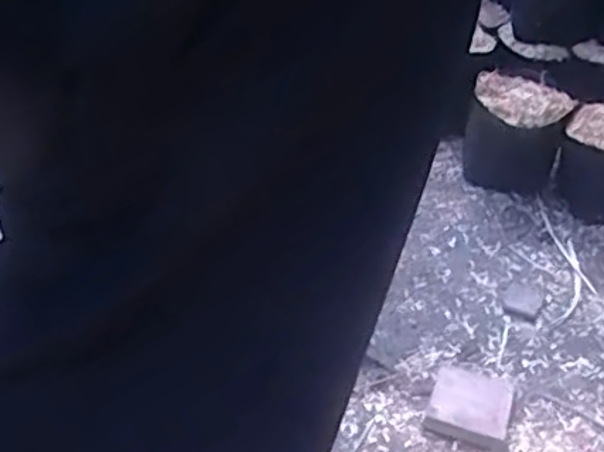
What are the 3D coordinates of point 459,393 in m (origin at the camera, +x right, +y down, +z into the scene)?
(0.115, 0.123, 0.589)

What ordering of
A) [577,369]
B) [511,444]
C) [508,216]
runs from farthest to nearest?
[508,216], [577,369], [511,444]

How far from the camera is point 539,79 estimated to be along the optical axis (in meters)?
0.819

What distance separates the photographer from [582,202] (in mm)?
793

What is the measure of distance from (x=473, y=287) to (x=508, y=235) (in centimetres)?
9.4

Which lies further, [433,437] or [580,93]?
[580,93]

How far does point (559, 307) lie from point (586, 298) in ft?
0.112

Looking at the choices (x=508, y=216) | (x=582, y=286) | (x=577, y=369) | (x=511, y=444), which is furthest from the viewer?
(x=508, y=216)

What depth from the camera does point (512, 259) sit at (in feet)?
2.452

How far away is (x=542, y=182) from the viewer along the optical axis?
819mm

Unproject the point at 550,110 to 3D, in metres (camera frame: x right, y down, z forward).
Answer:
(0.245, -0.113, 0.784)

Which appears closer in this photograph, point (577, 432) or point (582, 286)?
point (577, 432)

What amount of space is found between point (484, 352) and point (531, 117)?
26.0 cm

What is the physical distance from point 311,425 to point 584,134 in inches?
20.37

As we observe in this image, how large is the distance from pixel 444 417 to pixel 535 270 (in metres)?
0.221

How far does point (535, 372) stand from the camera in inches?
24.81

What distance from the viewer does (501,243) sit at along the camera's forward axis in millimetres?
766

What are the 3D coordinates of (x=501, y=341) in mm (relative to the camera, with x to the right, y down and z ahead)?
(163, 95, 656)

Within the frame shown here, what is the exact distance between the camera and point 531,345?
0.654 meters

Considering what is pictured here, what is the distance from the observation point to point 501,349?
649 millimetres

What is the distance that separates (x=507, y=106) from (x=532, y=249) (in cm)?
14.5

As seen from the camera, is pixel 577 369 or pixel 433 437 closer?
pixel 433 437

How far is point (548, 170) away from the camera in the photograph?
2.663ft
